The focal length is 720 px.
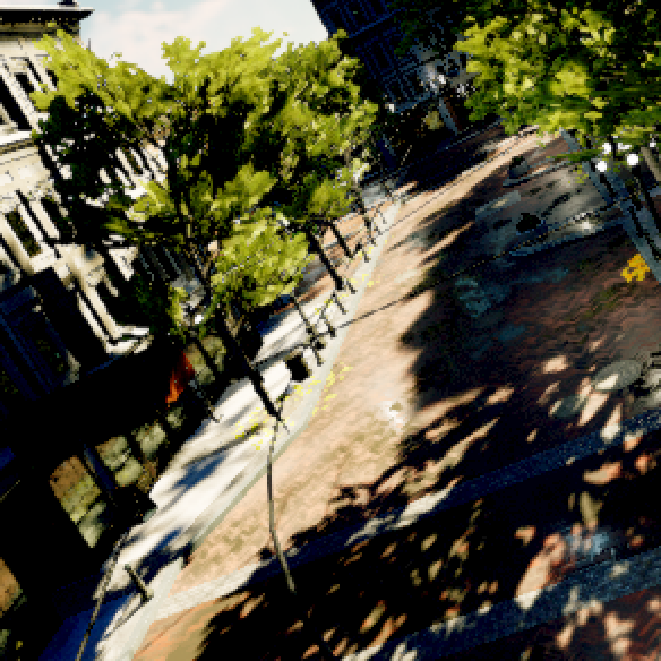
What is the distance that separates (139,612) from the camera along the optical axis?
1643cm

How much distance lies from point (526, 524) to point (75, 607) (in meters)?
10.9

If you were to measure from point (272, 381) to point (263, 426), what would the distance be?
10.9 feet

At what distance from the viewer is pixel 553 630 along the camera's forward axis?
10153 millimetres

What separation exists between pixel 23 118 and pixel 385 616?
57.5ft

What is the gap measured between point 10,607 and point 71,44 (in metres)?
12.1

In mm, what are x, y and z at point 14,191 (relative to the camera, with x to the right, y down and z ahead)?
(-8778, -4056, 21145)

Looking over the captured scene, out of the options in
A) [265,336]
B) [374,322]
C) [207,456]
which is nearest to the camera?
[207,456]

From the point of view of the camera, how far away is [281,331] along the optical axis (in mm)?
29511

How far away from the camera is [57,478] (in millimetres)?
19069

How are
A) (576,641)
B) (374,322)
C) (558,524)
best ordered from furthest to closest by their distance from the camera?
1. (374,322)
2. (558,524)
3. (576,641)

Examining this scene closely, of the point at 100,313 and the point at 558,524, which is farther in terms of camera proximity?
the point at 100,313

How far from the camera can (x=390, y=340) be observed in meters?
22.7

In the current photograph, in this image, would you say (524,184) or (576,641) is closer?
(576,641)

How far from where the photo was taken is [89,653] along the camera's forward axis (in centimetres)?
1613

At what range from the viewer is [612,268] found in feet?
61.1

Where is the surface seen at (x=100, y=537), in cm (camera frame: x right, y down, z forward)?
(-544, 480, 1970)

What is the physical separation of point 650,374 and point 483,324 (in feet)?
21.7

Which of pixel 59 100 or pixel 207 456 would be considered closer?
pixel 59 100

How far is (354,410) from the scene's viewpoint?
64.4 ft

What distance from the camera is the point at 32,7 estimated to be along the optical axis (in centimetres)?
2294

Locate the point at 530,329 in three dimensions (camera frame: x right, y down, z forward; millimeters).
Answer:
(5092, -75, 18124)

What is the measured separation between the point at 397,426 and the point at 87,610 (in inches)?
302
